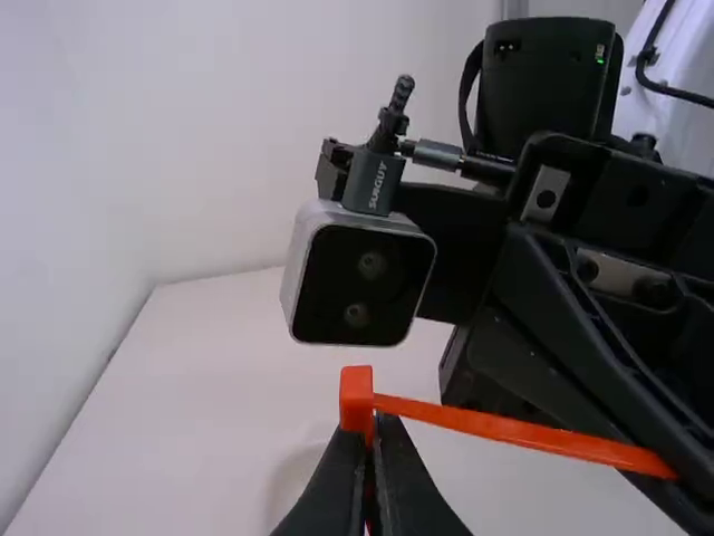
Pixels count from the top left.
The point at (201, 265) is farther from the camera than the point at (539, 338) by 33 in.
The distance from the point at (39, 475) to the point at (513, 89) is 26 in.
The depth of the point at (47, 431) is 22 in.
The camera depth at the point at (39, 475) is 21 in.
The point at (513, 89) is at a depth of 8 in.
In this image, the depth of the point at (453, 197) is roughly 6 in.
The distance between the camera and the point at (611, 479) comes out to 16 in.
